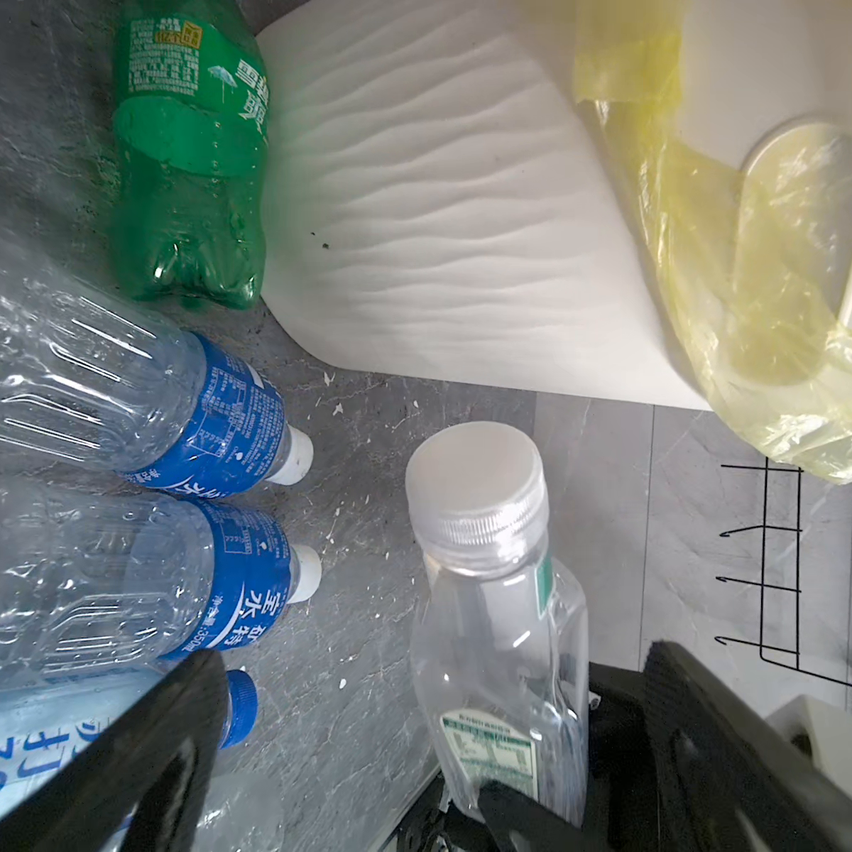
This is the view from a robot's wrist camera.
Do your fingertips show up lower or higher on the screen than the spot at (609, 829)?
In the photo, the fingertips appear higher than the spot at (609, 829).
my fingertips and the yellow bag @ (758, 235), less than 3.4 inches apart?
No.
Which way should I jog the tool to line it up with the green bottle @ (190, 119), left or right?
From what I can see, left.
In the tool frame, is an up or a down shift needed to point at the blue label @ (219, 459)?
Move the gripper down.
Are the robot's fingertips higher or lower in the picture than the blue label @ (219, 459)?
The robot's fingertips are lower in the picture.
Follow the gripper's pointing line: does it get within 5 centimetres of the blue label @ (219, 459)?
No.
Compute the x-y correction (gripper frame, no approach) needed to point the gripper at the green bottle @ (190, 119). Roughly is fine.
You'd move 10 centimetres left and 10 centimetres up.
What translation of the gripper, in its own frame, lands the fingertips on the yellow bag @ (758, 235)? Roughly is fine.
Move the gripper 10 centimetres right, 7 centimetres up and 9 centimetres forward.
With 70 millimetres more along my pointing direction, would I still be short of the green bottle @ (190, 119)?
Yes.
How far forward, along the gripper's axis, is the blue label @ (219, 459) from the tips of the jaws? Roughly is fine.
Estimated 11 centimetres.
